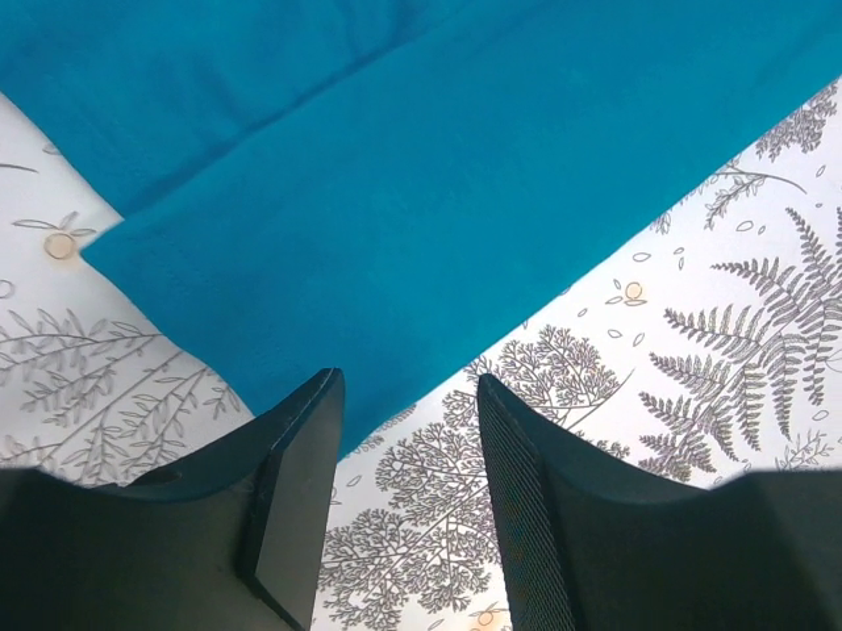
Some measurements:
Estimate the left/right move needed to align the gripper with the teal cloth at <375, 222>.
Left by 0.4 in
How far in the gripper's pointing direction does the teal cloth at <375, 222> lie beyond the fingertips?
Approximately 2.4 in
